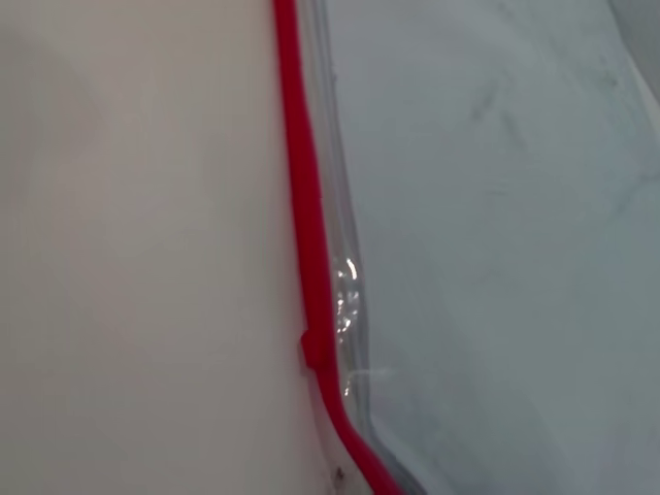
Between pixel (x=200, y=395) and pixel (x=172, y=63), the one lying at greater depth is pixel (x=172, y=63).
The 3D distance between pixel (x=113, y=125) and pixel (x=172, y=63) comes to 30 millimetres.
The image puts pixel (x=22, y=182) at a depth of 172 millimetres.
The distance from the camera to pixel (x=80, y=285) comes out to 172 millimetres.
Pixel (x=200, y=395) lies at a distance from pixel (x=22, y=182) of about 76 millimetres.
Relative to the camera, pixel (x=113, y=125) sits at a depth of 191 millimetres.
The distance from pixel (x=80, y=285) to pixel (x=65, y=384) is 27 millimetres.
